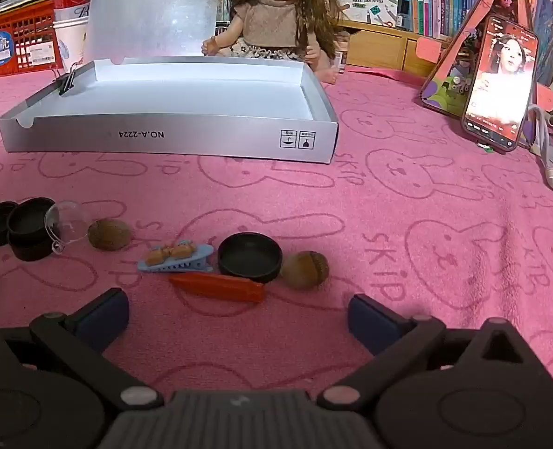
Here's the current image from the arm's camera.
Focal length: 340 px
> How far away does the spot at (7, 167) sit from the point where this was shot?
23 cm.
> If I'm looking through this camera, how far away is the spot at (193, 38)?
48 cm.
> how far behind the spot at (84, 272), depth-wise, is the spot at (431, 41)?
26 cm.
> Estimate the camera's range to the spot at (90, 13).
44 cm.
